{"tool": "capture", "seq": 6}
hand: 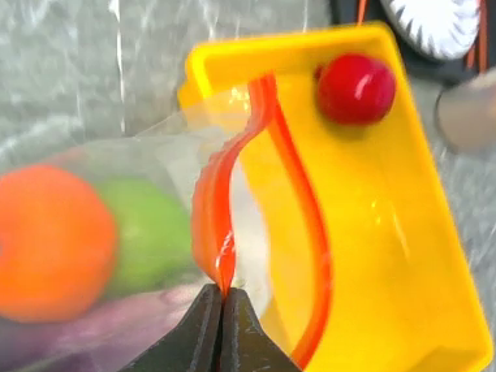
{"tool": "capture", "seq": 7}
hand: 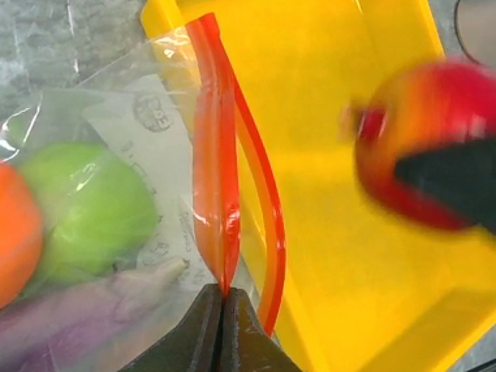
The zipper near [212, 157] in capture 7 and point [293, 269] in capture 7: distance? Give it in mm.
Measured in 3D, the distance from the zipper near [212, 157] in capture 7 to point [293, 269] in capture 7 is 291 millimetres.
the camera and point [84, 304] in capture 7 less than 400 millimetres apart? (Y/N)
Y
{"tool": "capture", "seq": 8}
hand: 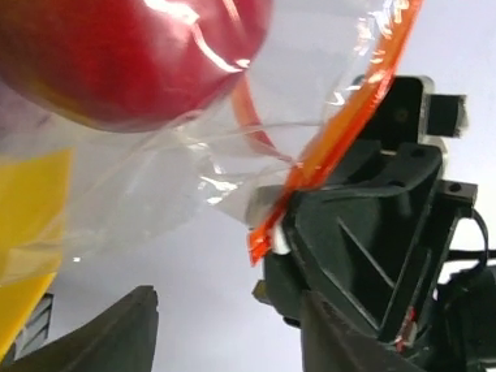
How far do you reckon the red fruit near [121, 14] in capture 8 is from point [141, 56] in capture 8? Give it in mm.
The distance separating the red fruit near [121, 14] in capture 8 and point [141, 56] in capture 8 is roughly 8 millimetres.
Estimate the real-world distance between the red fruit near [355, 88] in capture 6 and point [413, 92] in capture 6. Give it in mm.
The estimated distance from point [413, 92] in capture 6 to the red fruit near [355, 88] in capture 6 is 180 millimetres.
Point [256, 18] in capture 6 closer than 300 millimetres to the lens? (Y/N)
N
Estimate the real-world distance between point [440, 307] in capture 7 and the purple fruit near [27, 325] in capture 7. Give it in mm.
The 3D distance between point [440, 307] in capture 7 and the purple fruit near [27, 325] in capture 7 comes to 412 millimetres.
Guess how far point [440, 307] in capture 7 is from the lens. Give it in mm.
From where the picture was taken, point [440, 307] in capture 7 is about 506 millimetres away.
